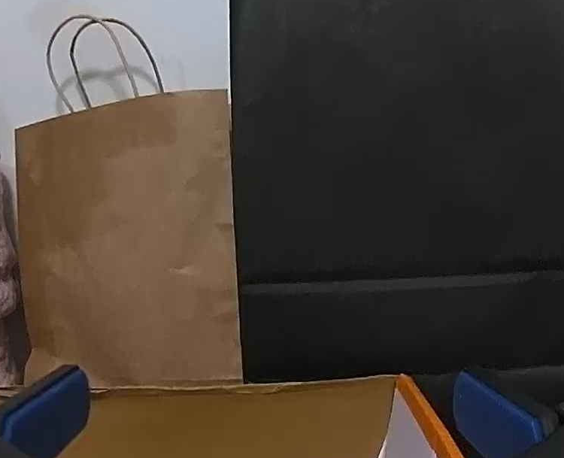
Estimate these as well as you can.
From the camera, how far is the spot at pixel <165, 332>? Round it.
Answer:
approx. 40 cm
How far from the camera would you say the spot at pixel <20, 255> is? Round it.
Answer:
approx. 46 cm
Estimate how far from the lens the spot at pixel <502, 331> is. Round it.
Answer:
approx. 33 cm
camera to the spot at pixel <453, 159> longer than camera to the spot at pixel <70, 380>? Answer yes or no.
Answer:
yes
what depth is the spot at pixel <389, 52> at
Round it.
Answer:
approx. 34 cm
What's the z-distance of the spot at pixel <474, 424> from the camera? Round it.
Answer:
approx. 12 cm
